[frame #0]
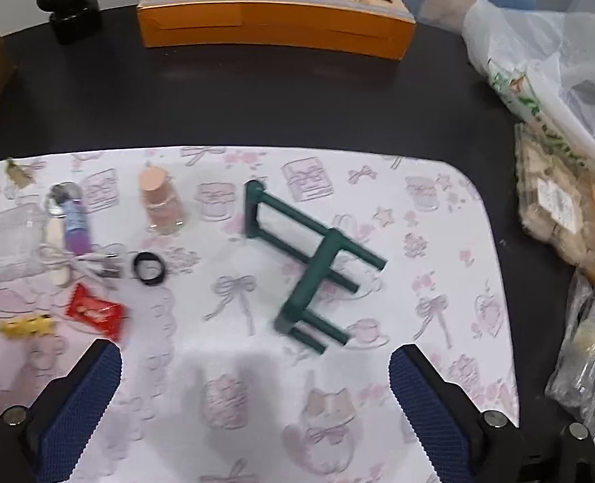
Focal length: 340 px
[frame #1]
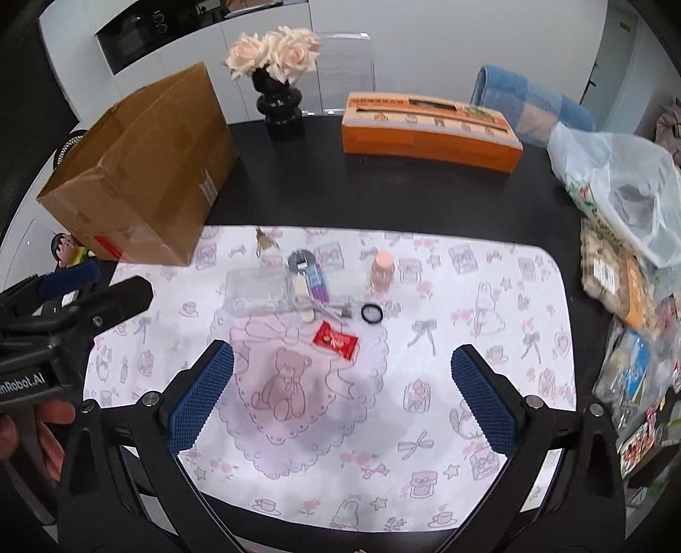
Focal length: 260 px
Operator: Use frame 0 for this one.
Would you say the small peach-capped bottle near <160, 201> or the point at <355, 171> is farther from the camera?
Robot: The point at <355, 171> is further.
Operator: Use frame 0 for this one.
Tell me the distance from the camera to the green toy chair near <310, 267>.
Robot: Somewhere near 19.5 cm.
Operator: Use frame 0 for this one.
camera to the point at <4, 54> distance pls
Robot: It's 29.4 cm away.
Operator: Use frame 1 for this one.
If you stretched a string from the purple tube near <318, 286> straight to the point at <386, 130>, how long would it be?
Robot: Roughly 28.7 cm.
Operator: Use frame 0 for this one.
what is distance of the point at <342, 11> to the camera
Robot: Its depth is about 33.7 cm.
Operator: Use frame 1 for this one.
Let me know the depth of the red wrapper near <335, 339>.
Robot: The red wrapper near <335, 339> sits about 28.9 cm away.
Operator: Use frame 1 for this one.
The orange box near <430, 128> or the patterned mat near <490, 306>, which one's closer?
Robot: The nearer one is the patterned mat.
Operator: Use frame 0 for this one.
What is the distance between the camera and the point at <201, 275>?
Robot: About 24.9 cm.
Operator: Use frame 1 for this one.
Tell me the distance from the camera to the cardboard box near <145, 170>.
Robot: About 24.0 cm from the camera.
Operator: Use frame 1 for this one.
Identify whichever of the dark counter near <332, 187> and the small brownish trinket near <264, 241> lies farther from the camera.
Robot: The dark counter is deeper.
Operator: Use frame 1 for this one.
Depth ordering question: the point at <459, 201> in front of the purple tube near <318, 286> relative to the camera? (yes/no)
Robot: No.
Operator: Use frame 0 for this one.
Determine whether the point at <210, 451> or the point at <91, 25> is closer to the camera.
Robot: The point at <210, 451> sits closer.
